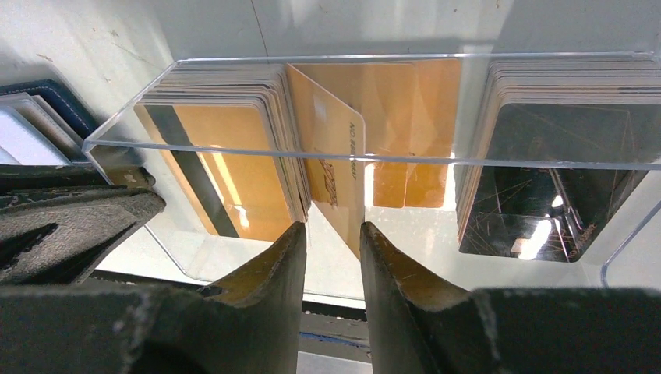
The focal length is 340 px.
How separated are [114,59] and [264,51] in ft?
0.255

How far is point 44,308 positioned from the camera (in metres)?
0.033

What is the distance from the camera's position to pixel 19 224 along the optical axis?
0.354ft

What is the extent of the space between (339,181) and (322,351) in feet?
1.077

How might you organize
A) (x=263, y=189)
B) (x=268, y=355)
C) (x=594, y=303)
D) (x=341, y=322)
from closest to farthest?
1. (x=594, y=303)
2. (x=268, y=355)
3. (x=263, y=189)
4. (x=341, y=322)

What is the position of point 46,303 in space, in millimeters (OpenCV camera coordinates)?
(-29, 12, 33)

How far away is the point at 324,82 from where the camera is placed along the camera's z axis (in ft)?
0.477

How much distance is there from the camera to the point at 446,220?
0.656ft

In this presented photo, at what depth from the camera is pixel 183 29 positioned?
143 millimetres

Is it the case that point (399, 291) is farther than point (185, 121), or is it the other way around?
point (185, 121)

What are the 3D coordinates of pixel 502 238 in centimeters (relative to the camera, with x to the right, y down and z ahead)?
(7.9, 2.3, 15.6)

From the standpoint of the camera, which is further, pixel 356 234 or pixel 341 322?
pixel 341 322

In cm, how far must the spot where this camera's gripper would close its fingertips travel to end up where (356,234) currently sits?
1.3

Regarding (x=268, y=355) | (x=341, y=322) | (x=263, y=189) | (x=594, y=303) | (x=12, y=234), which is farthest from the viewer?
(x=341, y=322)

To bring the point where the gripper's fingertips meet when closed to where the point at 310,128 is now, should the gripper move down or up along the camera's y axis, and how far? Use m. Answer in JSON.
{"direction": "up", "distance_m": 0.043}

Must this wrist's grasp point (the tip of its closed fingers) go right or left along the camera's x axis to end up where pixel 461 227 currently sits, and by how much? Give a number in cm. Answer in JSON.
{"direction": "right", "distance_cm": 6.2}

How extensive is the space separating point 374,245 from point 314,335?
1.015 ft

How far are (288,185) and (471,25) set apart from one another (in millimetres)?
98

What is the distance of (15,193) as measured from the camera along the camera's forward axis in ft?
0.355

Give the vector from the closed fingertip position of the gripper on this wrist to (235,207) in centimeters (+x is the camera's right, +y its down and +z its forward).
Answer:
(-4.8, -0.8, 1.7)

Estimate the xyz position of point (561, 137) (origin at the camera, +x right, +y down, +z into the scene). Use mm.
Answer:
(77, -17, 112)

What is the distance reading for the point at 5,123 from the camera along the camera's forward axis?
0.180 metres

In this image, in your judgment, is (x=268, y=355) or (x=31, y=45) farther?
(x=31, y=45)

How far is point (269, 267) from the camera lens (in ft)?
0.300

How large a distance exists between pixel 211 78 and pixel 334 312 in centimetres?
26.3

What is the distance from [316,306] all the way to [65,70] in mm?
269

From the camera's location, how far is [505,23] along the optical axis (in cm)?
11.9
